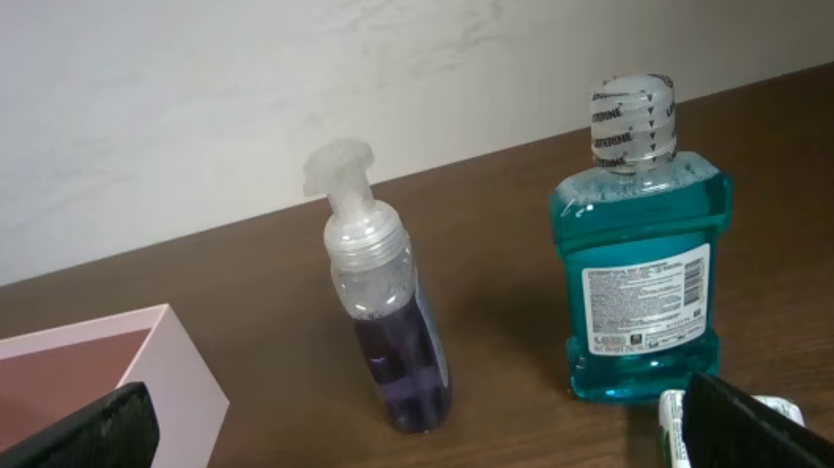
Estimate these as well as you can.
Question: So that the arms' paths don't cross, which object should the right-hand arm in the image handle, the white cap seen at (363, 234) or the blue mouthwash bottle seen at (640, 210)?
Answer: the blue mouthwash bottle

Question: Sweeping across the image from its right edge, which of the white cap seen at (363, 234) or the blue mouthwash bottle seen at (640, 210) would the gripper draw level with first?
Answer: the blue mouthwash bottle

